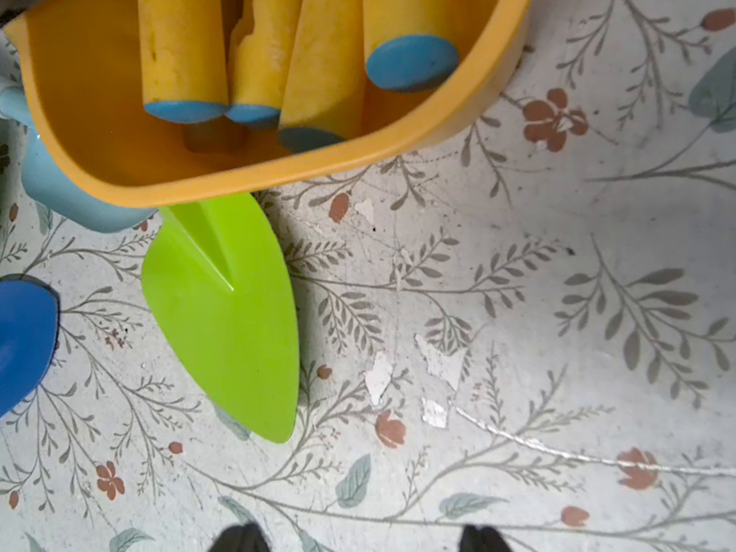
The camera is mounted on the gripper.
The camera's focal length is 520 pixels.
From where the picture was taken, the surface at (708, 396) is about 0.157 meters away.
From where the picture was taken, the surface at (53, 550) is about 0.284 meters away.
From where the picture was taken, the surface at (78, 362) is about 0.267 meters away.
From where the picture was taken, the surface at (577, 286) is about 0.169 meters away.
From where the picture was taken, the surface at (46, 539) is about 0.285 meters away.
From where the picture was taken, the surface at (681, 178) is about 0.155 meters away.
